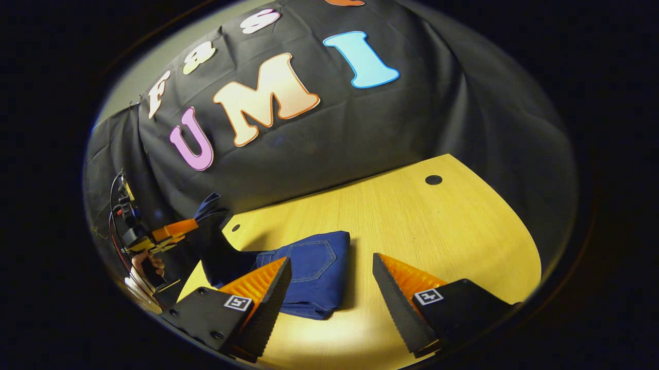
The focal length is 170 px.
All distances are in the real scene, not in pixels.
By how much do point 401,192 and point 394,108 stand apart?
0.325m

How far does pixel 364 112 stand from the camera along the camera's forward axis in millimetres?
484

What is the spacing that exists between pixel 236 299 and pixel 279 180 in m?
0.623

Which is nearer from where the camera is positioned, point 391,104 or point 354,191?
point 391,104

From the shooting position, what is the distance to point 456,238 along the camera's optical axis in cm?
27.2

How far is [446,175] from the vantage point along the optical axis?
457 millimetres

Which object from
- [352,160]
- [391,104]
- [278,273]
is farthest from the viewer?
[352,160]

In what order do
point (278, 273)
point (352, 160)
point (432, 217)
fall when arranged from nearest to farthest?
point (278, 273) → point (432, 217) → point (352, 160)

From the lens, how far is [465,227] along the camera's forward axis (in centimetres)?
28.3

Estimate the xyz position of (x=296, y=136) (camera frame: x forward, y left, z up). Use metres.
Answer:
(0.544, 0.117, 0.211)

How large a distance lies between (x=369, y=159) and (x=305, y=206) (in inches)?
12.75

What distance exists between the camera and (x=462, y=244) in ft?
0.824

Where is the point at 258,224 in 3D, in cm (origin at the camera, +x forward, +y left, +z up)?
(66.7, 31.3, -17.8)

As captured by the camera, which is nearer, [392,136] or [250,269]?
[250,269]

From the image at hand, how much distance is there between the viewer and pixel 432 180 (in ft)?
1.542

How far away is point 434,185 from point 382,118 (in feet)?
0.991

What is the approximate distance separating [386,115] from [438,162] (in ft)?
0.931

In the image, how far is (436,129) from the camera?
0.496 meters

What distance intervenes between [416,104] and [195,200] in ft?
3.943

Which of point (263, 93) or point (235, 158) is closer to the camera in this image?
point (263, 93)

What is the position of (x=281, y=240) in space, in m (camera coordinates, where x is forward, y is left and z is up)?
(0.520, 0.164, -0.199)

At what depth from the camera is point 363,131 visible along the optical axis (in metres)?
0.522

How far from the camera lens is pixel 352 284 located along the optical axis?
11.51 inches
